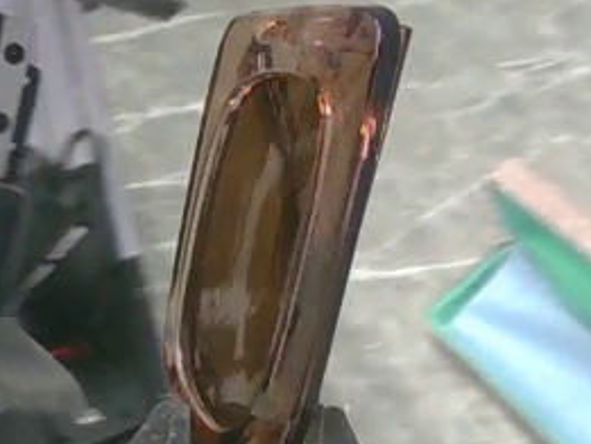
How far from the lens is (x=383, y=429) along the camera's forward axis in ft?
1.68

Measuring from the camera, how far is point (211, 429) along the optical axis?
13.5 centimetres

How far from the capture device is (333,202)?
135 millimetres

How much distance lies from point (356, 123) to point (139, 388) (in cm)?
45.2

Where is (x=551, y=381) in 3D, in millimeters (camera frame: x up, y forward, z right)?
(-81, 491, 129)

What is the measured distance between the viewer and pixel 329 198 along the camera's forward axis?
5.30 inches

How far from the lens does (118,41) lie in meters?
0.73

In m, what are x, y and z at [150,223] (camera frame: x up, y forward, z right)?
(-0.002, 0.634, -0.094)

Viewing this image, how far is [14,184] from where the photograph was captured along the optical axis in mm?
283

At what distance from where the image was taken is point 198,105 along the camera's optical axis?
2.204 feet

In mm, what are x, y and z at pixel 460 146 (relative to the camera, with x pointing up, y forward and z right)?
(44, 584, 97)

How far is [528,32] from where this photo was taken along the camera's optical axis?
61.1 cm

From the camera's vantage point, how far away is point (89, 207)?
64.9cm
